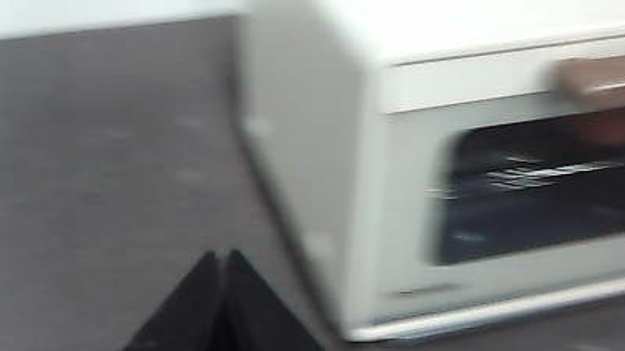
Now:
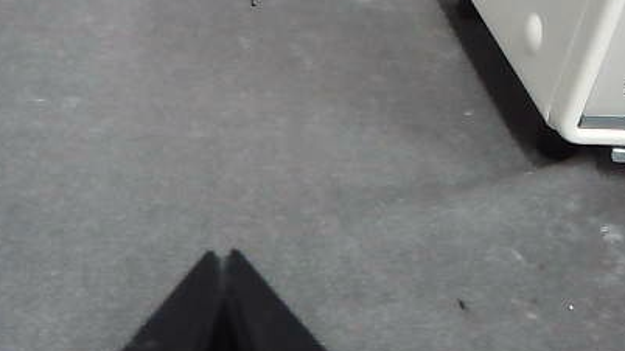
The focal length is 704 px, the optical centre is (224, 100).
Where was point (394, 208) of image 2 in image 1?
out of view
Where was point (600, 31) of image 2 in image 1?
[358, 268]
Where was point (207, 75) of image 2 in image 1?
[61, 304]
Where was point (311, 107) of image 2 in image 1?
hidden
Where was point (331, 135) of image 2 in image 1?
out of view
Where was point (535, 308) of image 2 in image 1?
out of view
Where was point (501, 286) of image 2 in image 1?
out of view
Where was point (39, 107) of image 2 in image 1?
out of view
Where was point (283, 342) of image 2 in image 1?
on the gripper
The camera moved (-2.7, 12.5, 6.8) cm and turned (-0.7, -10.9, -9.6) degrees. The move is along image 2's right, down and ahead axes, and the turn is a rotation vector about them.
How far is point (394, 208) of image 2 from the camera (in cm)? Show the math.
Same point in image 1: out of view, so can't triangulate
Estimated depth: about 30.7 cm
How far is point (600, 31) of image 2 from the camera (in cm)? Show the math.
Same point in image 1: (358, 268)
Lens distortion: small
Without the rotation = (358, 268) rotated by (0.7, 10.9, 9.6) degrees = (471, 300)
Parallax in y = 300 - 31 = 269 px
Pixels from centre = 300 - 100 = 200 px
Depth = (focal length * move down - pixels from centre * move ahead) / parallax = (704 * 12.5 - 200 * 6.8) / 269 = (8800 - 1360) / 269 = 7440 / 269 = 27.7 cm
